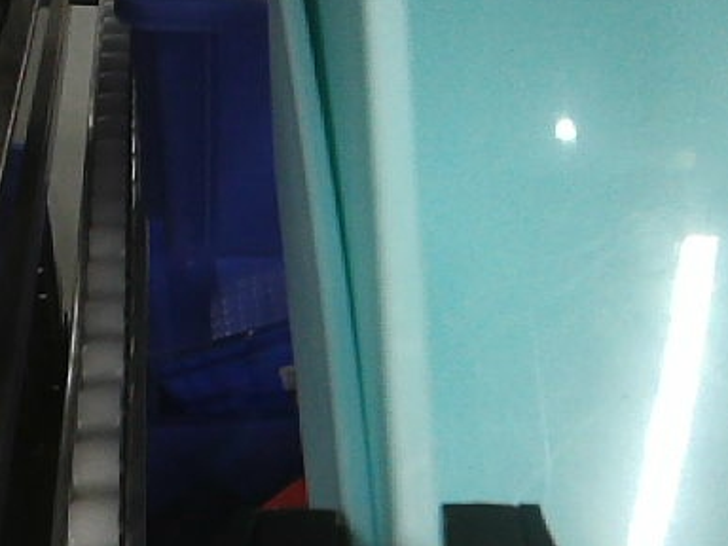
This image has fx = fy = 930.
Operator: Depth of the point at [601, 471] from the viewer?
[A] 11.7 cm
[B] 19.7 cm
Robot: [B]
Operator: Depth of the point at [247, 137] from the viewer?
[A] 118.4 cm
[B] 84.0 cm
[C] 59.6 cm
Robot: [C]
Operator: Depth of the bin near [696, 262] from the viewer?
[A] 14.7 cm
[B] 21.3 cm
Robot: [B]
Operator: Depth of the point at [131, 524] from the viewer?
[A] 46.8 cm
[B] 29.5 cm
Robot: [A]
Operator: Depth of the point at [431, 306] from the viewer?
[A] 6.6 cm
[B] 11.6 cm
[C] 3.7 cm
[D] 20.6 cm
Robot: [D]
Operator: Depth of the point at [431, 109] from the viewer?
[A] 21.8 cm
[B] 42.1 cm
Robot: [A]
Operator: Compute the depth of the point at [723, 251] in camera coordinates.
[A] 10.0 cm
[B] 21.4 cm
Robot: [B]
